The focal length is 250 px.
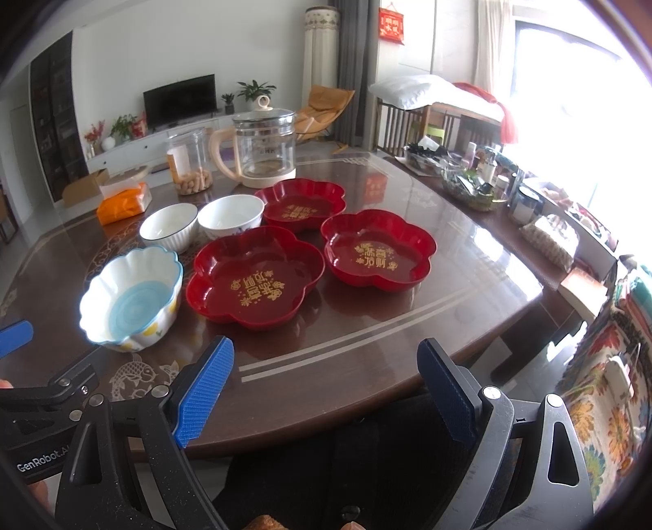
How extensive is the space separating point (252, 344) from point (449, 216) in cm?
48.1

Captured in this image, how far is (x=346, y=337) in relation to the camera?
0.936 feet

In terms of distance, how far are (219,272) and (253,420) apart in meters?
0.214

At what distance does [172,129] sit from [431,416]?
3084 millimetres

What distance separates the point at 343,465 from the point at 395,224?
36.5cm

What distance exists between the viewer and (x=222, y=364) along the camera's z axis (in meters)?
0.098

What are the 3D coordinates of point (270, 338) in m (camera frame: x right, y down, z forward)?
(-0.061, 0.079, 0.280)

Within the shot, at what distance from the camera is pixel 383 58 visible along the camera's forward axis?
5.731 ft

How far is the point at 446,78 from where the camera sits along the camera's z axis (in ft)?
6.748

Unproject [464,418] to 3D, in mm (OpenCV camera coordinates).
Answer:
(46, 48, 62)

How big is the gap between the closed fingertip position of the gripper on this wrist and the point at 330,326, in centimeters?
17.0

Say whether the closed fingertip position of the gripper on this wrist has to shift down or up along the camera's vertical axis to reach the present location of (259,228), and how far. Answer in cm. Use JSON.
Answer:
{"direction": "up", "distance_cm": 10.0}

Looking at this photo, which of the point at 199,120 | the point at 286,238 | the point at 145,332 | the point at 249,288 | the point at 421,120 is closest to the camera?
the point at 145,332

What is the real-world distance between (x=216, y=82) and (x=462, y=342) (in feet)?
10.262

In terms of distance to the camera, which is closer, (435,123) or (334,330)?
(334,330)

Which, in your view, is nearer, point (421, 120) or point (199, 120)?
point (421, 120)

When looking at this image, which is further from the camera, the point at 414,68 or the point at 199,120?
the point at 199,120

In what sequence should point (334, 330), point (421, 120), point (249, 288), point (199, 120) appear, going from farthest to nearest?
point (199, 120) > point (421, 120) > point (249, 288) > point (334, 330)

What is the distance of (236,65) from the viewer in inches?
78.48

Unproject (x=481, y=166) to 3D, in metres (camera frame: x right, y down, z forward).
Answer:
(0.667, -0.434, 0.842)

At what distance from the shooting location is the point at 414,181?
2.109 feet

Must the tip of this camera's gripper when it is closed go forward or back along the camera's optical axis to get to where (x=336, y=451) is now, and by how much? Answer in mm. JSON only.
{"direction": "forward", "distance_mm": 53}

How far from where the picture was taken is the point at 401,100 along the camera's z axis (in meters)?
1.422

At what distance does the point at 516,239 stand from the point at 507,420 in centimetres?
74.8

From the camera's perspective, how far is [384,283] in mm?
311

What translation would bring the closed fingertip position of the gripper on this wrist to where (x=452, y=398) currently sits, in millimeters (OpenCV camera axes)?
(45, 9, -57)

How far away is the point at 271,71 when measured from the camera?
2.173m
